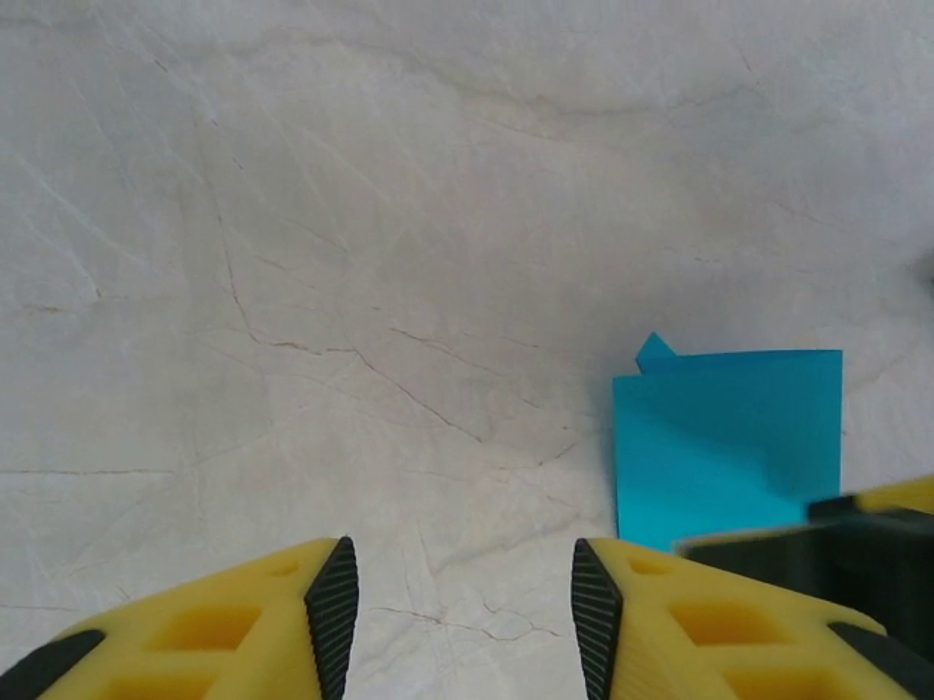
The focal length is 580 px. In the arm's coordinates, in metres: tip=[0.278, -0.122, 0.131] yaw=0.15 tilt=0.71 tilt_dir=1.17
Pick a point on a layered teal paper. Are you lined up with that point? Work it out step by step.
Layered teal paper: at (727, 438)
Where the gripper would land if lowered vertically: (324, 495)
Gap right in the picture: about 0.160 m
Gap up in the picture: about 0.017 m
Picture right, in the arm's axes = (cos(yaw), sin(yaw)) = (cos(0.15), sin(0.15)) = (0.989, 0.149)
Picture up, in the arm's axes = (-sin(yaw), cos(yaw)) = (-0.149, 0.989)
Move = gap right * picture right + gap up * picture up = 0.160 * (0.989, 0.149) + 0.017 * (-0.149, 0.989) = (0.156, 0.041) m
New position = tip + move = (0.278, -0.122) + (0.156, 0.041) = (0.434, -0.081) m
Distance to move = sqrt(0.156^2 + 0.041^2) = 0.161 m
Lined up (within 0.02 m)? 0.161 >= 0.02, so no
